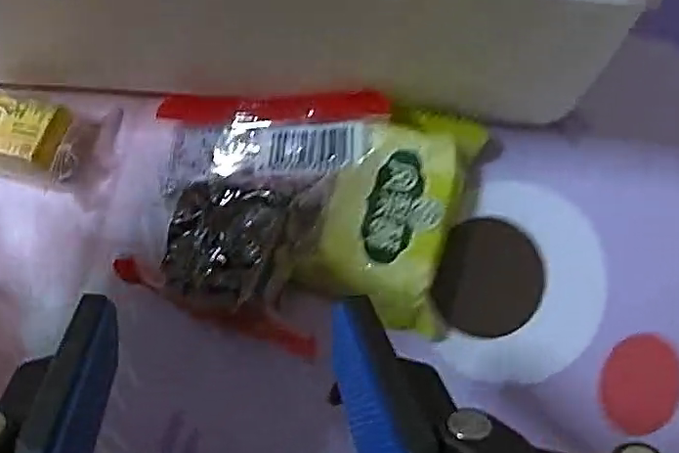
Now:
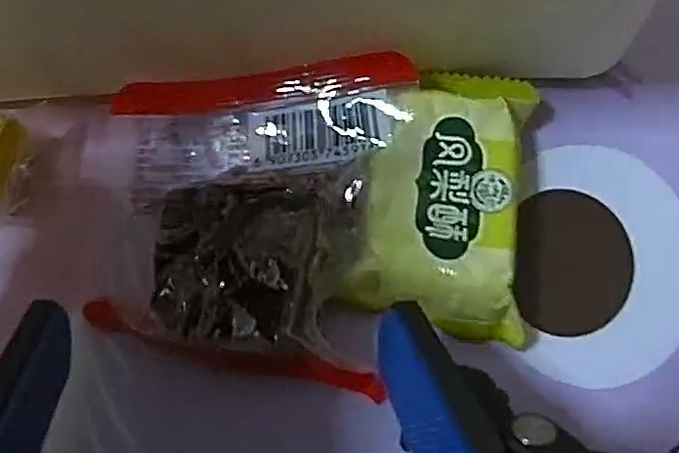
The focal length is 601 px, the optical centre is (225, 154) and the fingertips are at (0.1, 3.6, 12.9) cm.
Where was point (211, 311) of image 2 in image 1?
[201, 276]
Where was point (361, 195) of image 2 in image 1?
[324, 203]
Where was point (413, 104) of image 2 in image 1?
[381, 135]
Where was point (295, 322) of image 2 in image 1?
[256, 293]
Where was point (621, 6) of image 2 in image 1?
[565, 80]
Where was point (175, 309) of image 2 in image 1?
[175, 271]
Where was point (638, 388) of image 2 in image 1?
[527, 391]
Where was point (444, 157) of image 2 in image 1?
[393, 181]
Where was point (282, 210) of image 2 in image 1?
[262, 207]
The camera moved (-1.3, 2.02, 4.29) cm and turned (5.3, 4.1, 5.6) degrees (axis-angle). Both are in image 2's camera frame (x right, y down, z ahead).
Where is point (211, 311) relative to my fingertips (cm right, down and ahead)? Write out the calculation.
In image 1: (201, 276)
Lens distortion: small
With the camera's turn undone = (201, 276) rotated by (-5.3, -4.1, -5.6) degrees = (172, 340)
Parallax in x = 172 − 211 = -39 px
Pixels from centre = 172 − 225 = -53 px
Depth = (focal length × move right − pixels from centre × move ahead) / parallax = (601 × (-1.3) − (-53) × 4.29) / (-39) = (-781.3 − (-227.37)) / (-39) = -553.93 / (-39) = 14.2 cm
Right of the camera = (x − centre x) × depth / focal length = (211 − 225) × 14.2 / 601 = -0.3 cm
Down from the camera = (y − centre y) × depth / focal length = (311 − 154) × 14.2 / 601 = 3.7 cm
From the fingertips = (right, down, depth) − fingertips = (-0.3, 3.7, 14.2) − (0.1, 3.6, 12.9) = (-0.4, 0.1, 1.3) cm
Between the fingers? maybe
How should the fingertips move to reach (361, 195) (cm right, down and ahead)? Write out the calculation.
In image 1: (324, 203)
Lens distortion: small
With the camera's turn undone = (324, 203) rotated by (-5.3, -4.1, -5.6) degrees = (288, 251)
Parallax in x = 288 − 361 = -73 px
Pixels from centre = 288 − 225 = 63 px
Depth = (focal length × move right − pixels from centre × move ahead) / parallax = (601 × (-1.3) − 63 × 4.29) / (-73) = (-781.3 − 270.27) / (-73) = -1051.57 / (-73) = 14.4 cm
Right of the camera = (x − centre x) × depth / focal length = (361 − 225) × 14.4 / 601 = 3.3 cm
Down from the camera = (y − centre y) × depth / focal length = (195 − 154) × 14.4 / 601 = 1.0 cm
From the fingertips = (right, down, depth) − fingertips = (3.3, 1.0, 14.4) − (0.1, 3.6, 12.9) = (3.2, -2.6, 1.5) cm
Between the fingers? no
